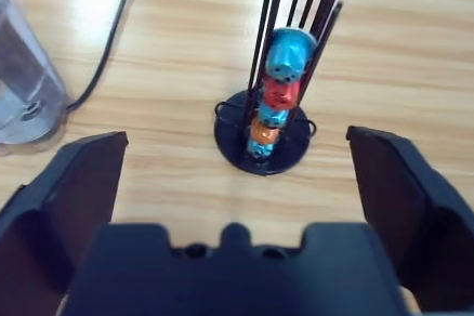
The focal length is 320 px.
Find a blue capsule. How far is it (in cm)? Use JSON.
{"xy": [291, 48], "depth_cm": 20.5}
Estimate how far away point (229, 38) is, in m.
0.428
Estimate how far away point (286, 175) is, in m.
0.353
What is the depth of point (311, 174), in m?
0.356
